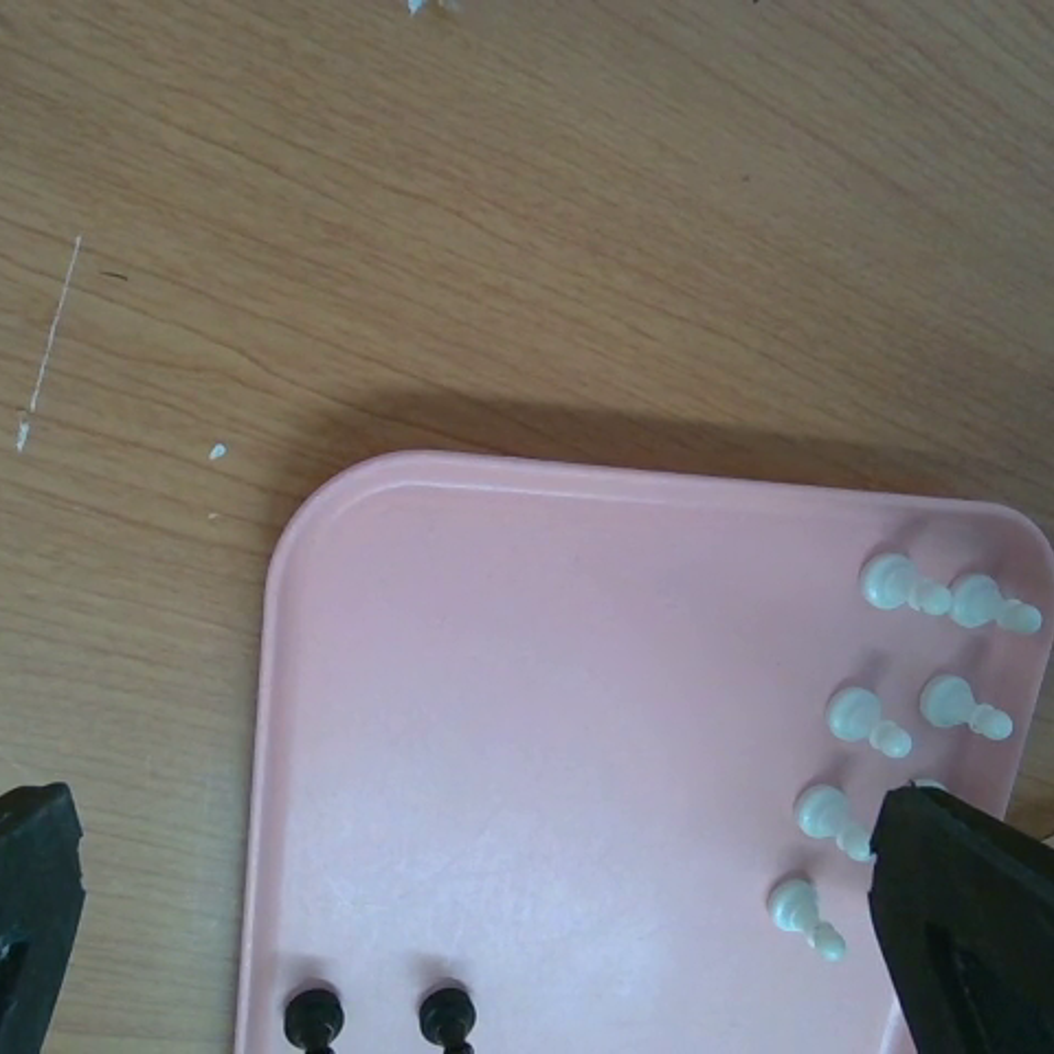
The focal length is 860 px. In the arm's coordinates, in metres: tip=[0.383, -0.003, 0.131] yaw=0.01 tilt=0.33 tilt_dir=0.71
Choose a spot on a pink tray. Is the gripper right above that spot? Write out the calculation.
Pink tray: at (550, 681)
Spot straight below the gripper: (352, 574)
Gap right in the picture ~ 0.050 m
Gap up in the picture ~ -0.032 m
Picture right, in the arm's axes = (cos(yaw), sin(yaw)) = (cos(0.01), sin(0.01)) = (1.000, 0.010)
Picture up, in the arm's axes = (-sin(yaw), cos(yaw)) = (-0.010, 1.000)
Move = gap right * picture right + gap up * picture up = 0.050 * (1.000, 0.010) + (-0.032) * (-0.010, 1.000) = (0.050, -0.032) m
Target = tip + move = (0.383, -0.003) + (0.050, -0.032) = (0.433, -0.035) m
Distance to move = sqrt(0.050**2 + (-0.032)**2) = 0.059 m
Lined up (within 0.02 m)? 0.059 >= 0.02, so no
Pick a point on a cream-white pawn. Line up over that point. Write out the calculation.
Cream-white pawn: at (793, 905)
Spot straight below the gripper: (352, 574)
Gap right in the picture ~ 0.126 m
Gap up in the picture ~ -0.109 m
Picture right, in the arm's axes = (cos(yaw), sin(yaw)) = (cos(0.01), sin(0.01)) = (1.000, 0.010)
Picture up, in the arm's axes = (-sin(yaw), cos(yaw)) = (-0.010, 1.000)
Move = gap right * picture right + gap up * picture up = 0.126 * (1.000, 0.010) + (-0.109) * (-0.010, 1.000) = (0.127, -0.108) m
Target = tip + move = (0.383, -0.003) + (0.127, -0.108) = (0.510, -0.111) m
Distance to move = sqrt(0.127**2 + (-0.108)**2) = 0.167 m
Already lined up (within 0.02 m)? 0.167 >= 0.02, so no
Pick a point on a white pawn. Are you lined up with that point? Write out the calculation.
White pawn: at (949, 703)
Spot straight below the gripper: (352, 574)
Gap right in the picture ~ 0.170 m
Gap up in the picture ~ -0.049 m
Picture right, in the arm's axes = (cos(yaw), sin(yaw)) = (cos(0.01), sin(0.01)) = (1.000, 0.010)
Picture up, in the arm's axes = (-sin(yaw), cos(yaw)) = (-0.010, 1.000)
Move = gap right * picture right + gap up * picture up = 0.170 * (1.000, 0.010) + (-0.049) * (-0.010, 1.000) = (0.170, -0.047) m
Target = tip + move = (0.383, -0.003) + (0.170, -0.047) = (0.553, -0.050) m
Distance to move = sqrt(0.170**2 + (-0.047)**2) = 0.176 m
Lined up (within 0.02 m)? 0.176 >= 0.02, so no
